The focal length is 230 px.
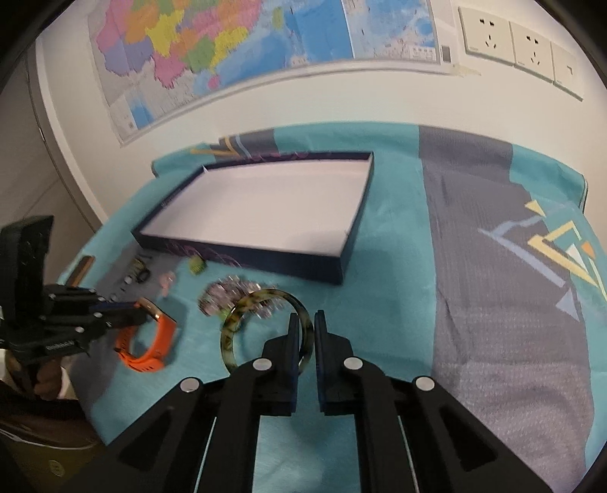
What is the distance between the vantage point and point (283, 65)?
28.6 cm

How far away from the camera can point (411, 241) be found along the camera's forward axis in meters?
0.191

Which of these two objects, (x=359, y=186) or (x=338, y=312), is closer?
(x=338, y=312)

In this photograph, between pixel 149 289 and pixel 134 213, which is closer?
pixel 149 289

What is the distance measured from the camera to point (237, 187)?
1.069ft

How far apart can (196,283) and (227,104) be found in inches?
14.97

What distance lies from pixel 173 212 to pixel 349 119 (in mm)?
322

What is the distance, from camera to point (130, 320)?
0.163m

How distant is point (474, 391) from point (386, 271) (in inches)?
4.45

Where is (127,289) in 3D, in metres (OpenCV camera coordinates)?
(-0.225, 0.035, 0.231)

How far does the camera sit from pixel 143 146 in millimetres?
533

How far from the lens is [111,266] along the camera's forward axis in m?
0.277

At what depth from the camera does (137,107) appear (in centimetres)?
41.9

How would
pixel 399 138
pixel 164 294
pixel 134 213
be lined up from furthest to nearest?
pixel 134 213 > pixel 399 138 > pixel 164 294

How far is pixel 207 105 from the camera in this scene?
38.5cm

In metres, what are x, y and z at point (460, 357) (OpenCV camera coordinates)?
(0.100, 0.061, 0.116)

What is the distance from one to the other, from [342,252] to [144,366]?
0.176 m

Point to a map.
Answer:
(228, 49)
